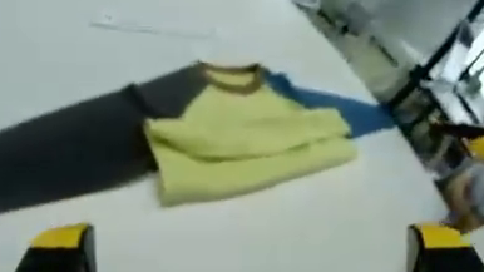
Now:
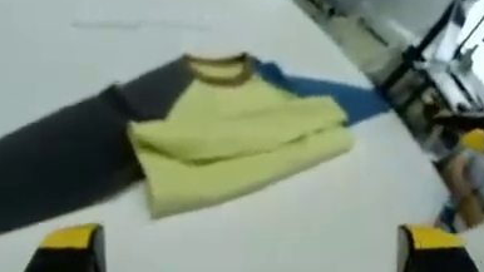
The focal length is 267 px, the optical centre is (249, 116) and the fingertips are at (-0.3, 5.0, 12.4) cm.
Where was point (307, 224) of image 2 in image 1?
[307, 226]
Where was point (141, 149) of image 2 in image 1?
[155, 144]
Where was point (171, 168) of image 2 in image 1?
[181, 163]
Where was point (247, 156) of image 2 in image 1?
[253, 158]
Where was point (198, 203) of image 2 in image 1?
[206, 197]
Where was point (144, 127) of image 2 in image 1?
[160, 124]
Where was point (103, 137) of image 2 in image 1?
[120, 130]
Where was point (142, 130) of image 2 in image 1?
[157, 127]
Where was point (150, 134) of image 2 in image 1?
[165, 130]
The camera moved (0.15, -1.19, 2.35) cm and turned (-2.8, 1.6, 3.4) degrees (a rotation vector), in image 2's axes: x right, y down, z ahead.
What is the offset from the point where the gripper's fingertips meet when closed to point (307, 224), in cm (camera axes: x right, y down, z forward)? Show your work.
In image 1: (307, 226)
Lens distortion: large, but it mostly cancels out here
With the camera's turn undone = (307, 226) rotated by (2.8, -1.6, -3.4) degrees = (304, 207)
Parallax in y = 207 - 224 = -17 px
Pixels from centre = 207 - 116 = 91 px
Depth = (focal length * move down - pixels from centre * move ahead) / parallax = (267 * (-1.19) - 91 * 2.35) / (-17) = (-317.73 - 213.85) / (-17) = -531.58 / (-17) = 31.3 cm
Right of the camera: about 7.3 cm
Down from the camera: about 13.7 cm
From the fingertips = (right, down, depth) - fingertips = (7.3, 13.7, 31.3) - (-0.3, 5.0, 12.4) = (7.6, 8.7, 18.9) cm
Between the fingers? no
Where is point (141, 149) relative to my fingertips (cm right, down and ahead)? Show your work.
In image 1: (155, 144)
Lens distortion: too large to triangulate
Estimated depth: about 27.4 cm
Right of the camera: about -11.9 cm
Down from the camera: about 3.6 cm
From the fingertips = (right, down, depth) - fingertips = (-11.9, 3.6, 27.4) - (-0.3, 5.0, 12.4) = (-11.6, -1.4, 15.0) cm
Between the fingers? no
